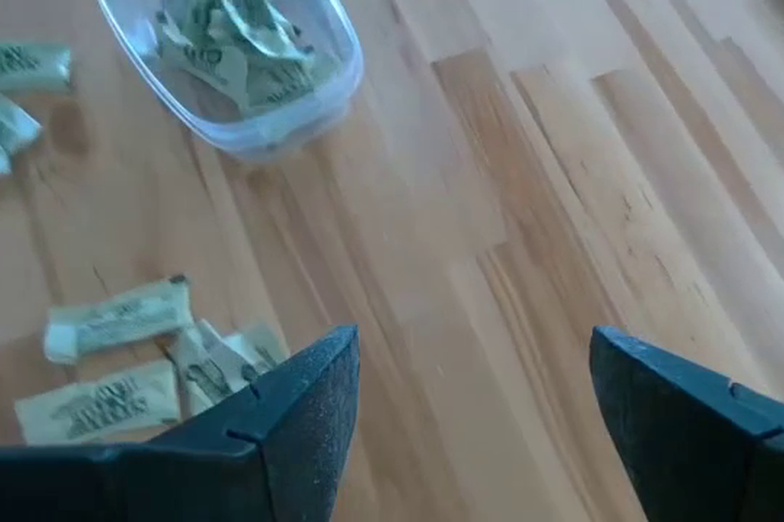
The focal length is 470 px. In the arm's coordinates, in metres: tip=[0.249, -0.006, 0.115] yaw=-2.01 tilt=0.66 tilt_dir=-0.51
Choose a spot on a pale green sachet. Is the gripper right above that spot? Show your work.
Pale green sachet: pixel (9, 65)
Spot straight below the gripper: (442, 378)
Gap right in the image ≈ -0.230 m
Gap up in the image ≈ 0.156 m
Image right, in the arm's axes = (cos(yaw), sin(yaw)) = (cos(-2.01), sin(-2.01)) = (-0.425, -0.905)
Image up, in the arm's axes = (-sin(yaw), cos(yaw)) = (0.905, -0.425)
Move = gap right × image right + gap up × image up = -0.230 × (-0.425, -0.905) + 0.156 × (0.905, -0.425) = (0.239, 0.142) m
Goal = tip + move = (0.249, -0.006) + (0.239, 0.142) = (0.488, 0.136) m
Length of the move = √(0.239² + 0.142²) = 0.278 m
Lined up (within 0.02 m)? 0.278 ≥ 0.02, so no
